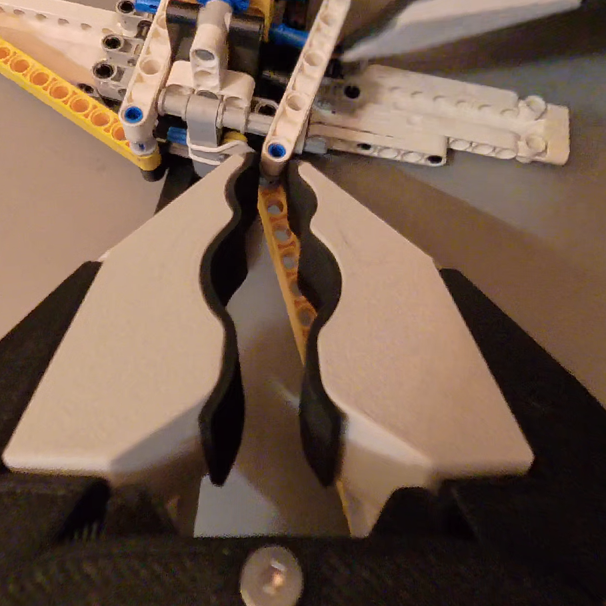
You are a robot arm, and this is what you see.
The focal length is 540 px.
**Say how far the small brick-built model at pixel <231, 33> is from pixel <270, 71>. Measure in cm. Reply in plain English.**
Taking depth into account, the small brick-built model at pixel <231, 33> and pixel <270, 71> are 1.8 cm apart.

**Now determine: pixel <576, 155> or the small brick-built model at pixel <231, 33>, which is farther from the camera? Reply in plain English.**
Measured from the camera, the farther of pixel <576, 155> and the small brick-built model at pixel <231, 33> is pixel <576, 155>.

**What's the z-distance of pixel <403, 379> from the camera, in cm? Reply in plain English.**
The camera sees pixel <403, 379> at a depth of 7.8 cm.

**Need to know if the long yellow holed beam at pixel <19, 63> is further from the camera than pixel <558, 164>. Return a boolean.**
false

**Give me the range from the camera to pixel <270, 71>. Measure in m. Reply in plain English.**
The distance between the lens and pixel <270, 71> is 0.145 m.

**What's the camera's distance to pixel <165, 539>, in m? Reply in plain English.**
The distance between the lens and pixel <165, 539> is 0.058 m.

